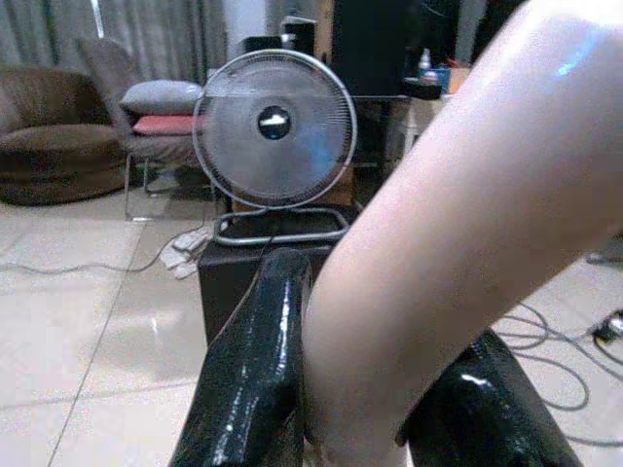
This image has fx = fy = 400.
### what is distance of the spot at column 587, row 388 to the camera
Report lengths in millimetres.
999 millimetres

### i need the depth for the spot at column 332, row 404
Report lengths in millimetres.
63 millimetres

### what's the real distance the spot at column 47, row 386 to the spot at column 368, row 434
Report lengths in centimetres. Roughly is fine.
117 centimetres

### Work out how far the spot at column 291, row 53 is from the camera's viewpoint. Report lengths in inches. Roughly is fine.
40 inches

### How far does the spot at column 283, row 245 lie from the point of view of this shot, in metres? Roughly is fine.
1.04 metres

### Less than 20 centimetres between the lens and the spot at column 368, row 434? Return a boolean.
true

